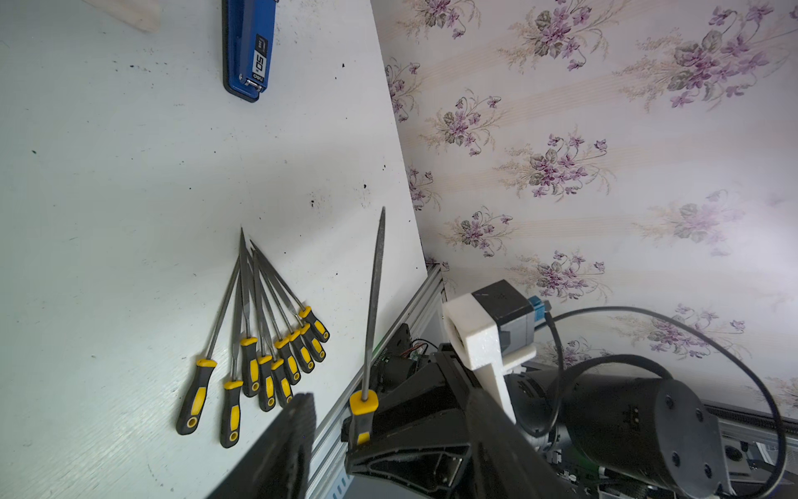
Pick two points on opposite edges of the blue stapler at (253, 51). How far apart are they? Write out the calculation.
Physical size ≈ 5.3 cm
Edges: (222, 51), (272, 51)
Size in the image = 272 − 222 = 50 px
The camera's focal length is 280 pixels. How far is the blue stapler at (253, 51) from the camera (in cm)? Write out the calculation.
Depth = focal length × physical size / size in the image = 280 × 5.3 / 50 = 29.7 cm
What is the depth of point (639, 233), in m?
0.53
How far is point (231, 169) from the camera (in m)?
0.30
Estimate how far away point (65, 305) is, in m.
0.20
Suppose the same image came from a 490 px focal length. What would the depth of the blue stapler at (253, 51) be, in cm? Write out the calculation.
Depth = focal length × physical size / size in the image = 490 × 5.3 / 50 = 51.9 cm
